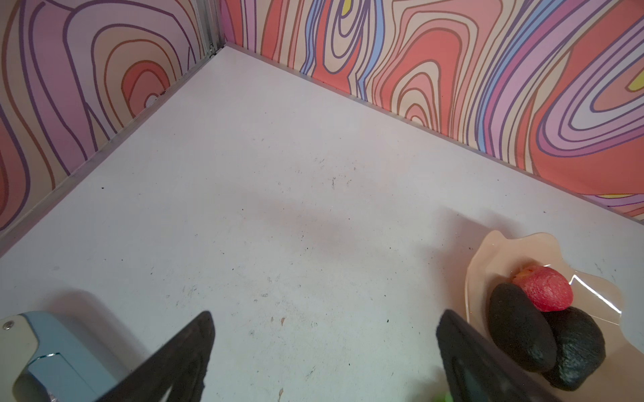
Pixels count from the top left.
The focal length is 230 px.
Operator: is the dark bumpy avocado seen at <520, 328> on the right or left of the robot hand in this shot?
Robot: Right
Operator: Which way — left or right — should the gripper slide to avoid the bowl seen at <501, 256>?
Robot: Left
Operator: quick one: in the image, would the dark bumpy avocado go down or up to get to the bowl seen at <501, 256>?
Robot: Up
